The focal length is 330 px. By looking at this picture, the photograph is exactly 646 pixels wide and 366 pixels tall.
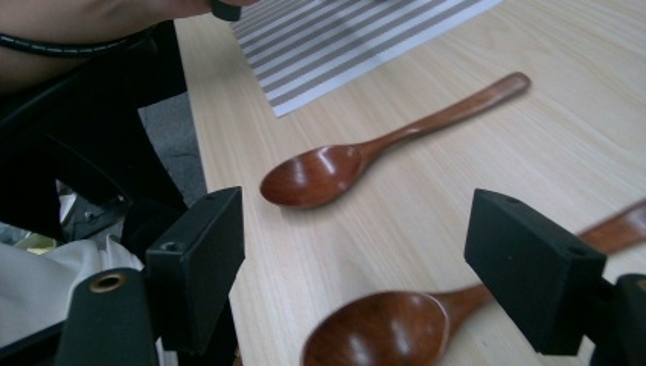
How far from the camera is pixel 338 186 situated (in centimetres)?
20.2

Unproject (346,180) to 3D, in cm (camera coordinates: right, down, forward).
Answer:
(1.5, -0.1, 20.3)

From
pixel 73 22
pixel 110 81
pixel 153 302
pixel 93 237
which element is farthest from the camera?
pixel 93 237

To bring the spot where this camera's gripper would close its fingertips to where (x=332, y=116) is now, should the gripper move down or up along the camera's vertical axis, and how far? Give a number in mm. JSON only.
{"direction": "up", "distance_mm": 56}

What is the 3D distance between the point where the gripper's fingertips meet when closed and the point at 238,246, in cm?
3.9

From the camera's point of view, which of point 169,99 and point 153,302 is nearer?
point 153,302

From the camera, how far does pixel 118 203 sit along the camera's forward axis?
4.299 feet

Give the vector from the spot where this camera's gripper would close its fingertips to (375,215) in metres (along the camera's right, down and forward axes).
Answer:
(0.022, 0.013, 0.082)

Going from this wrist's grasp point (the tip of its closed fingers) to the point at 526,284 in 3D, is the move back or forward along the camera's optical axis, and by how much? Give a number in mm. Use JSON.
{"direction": "back", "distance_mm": 37}

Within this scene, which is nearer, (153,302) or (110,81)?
(153,302)

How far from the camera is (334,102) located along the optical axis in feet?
0.85

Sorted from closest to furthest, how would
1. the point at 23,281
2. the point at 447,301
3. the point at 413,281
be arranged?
the point at 447,301 → the point at 413,281 → the point at 23,281

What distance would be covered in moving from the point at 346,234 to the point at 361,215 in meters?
0.01

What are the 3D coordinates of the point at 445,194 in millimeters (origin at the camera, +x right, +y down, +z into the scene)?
(70, 7, 189)

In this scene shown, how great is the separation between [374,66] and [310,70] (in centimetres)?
5.8

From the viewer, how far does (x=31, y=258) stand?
270mm

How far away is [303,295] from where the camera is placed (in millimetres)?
179

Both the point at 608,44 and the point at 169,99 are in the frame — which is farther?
the point at 169,99

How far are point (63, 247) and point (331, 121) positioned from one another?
0.976 feet

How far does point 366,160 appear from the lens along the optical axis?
20.7cm

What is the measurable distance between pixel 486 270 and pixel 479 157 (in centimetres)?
12.2

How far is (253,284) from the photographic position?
0.19 m

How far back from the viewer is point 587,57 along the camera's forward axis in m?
0.21

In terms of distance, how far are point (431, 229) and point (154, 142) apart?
1467 mm

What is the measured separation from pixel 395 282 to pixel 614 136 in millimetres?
145

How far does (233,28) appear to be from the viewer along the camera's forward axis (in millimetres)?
380

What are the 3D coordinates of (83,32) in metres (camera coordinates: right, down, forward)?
(-0.201, -0.126, 0.276)
